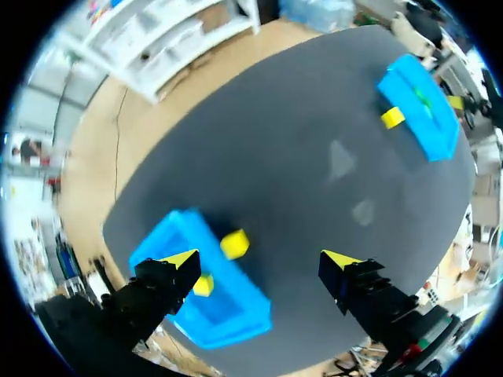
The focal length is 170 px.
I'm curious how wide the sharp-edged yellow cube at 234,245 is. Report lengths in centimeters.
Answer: 4.4
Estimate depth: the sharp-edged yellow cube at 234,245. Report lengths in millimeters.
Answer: 242
